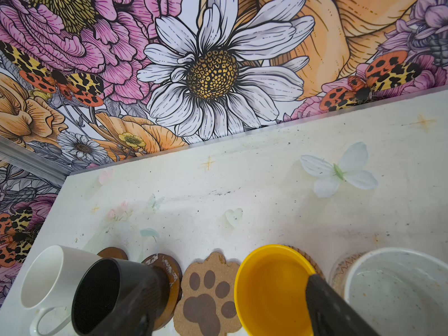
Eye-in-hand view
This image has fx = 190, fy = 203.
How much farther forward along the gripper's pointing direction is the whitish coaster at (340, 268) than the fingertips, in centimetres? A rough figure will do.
~11 centimetres
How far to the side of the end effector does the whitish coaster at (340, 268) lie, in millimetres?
145 millimetres to the right
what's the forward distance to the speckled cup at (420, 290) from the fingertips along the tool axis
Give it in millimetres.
~61 millimetres
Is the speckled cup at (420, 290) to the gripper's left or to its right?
Right
